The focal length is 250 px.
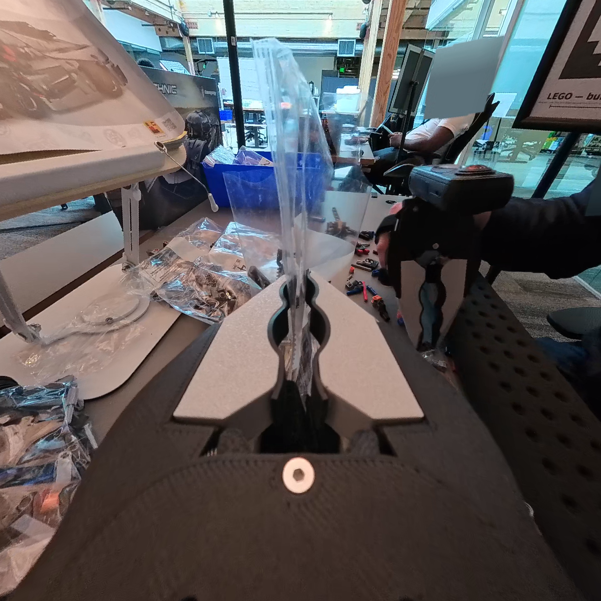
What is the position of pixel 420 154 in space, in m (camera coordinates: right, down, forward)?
(0.744, -0.902, 1.558)

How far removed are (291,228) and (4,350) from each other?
35.7 cm

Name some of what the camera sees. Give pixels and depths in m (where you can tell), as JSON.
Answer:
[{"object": "empty clear plastic bag", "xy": [292, 162]}, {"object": "grey table", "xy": [182, 333], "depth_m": 0.300}, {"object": "black perforated mat", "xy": [520, 374], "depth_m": 0.248}, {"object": "instruction booklet", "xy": [71, 97], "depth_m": 0.231}, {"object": "stand", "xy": [97, 312], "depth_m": 0.308}]

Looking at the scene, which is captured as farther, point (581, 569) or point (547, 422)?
point (547, 422)

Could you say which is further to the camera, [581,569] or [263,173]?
[263,173]

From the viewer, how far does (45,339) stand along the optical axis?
26.9cm

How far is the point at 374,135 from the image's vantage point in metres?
2.039

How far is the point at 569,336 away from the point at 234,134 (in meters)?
3.863

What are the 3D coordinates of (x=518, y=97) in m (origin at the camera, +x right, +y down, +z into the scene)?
(3.082, -2.874, 3.570)

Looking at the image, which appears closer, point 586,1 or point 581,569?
point 581,569

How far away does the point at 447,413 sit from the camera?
6.4cm

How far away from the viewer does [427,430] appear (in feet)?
0.199

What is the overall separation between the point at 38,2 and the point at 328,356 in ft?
1.445

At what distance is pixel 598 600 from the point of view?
0.131 metres

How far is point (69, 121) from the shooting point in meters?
0.217

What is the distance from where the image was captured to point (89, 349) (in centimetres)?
26.9

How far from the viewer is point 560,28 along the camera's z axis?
0.532 m

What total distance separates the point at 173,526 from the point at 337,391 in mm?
44
